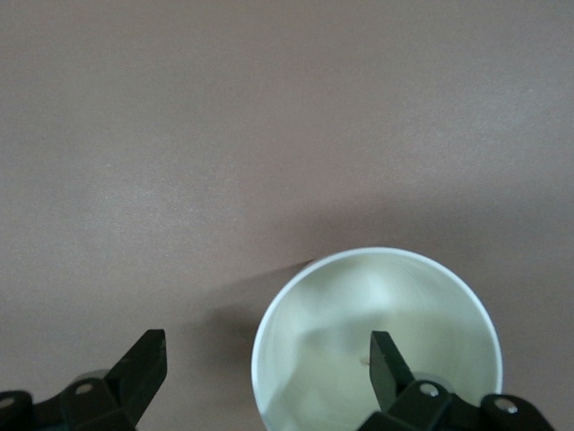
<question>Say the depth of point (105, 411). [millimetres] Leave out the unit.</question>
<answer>92</answer>
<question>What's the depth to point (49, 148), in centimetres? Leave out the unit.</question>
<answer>19.0</answer>
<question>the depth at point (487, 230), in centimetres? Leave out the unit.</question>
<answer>19.0</answer>
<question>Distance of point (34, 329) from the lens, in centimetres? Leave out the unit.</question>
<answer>18.9</answer>
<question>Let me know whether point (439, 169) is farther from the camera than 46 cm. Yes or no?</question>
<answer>no</answer>
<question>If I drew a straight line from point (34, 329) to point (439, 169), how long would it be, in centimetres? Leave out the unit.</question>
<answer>23.9</answer>
